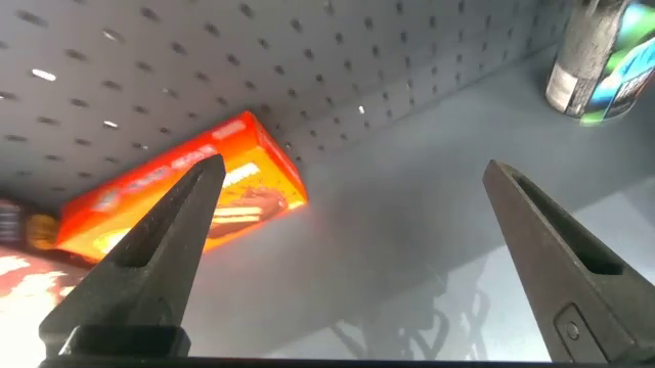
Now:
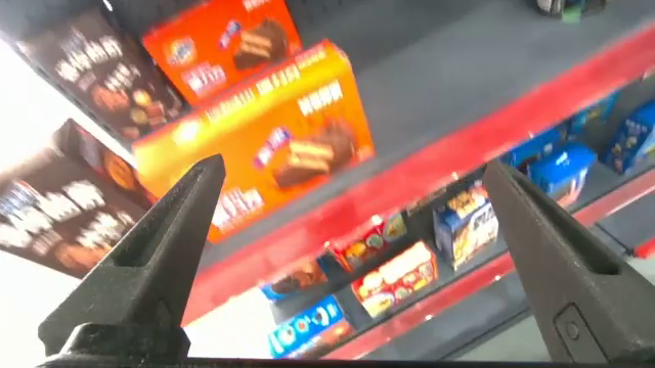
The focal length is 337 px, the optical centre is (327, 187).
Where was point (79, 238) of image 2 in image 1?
out of view
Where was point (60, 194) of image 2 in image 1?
out of view
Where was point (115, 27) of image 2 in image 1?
[17, 227]
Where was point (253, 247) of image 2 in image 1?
out of view
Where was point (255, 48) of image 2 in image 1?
[236, 217]
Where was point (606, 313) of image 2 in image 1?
on the gripper
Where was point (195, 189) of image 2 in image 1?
on the gripper
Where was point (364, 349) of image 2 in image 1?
out of view
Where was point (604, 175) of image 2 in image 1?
out of view
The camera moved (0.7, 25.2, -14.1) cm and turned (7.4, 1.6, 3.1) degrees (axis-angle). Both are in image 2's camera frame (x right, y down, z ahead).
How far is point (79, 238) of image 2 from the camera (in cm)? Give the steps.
In image 1: out of view, so can't triangulate
Estimated depth ≈ 24.9 cm
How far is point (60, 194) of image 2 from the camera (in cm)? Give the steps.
In image 1: out of view, so can't triangulate
Estimated depth ≈ 22.2 cm
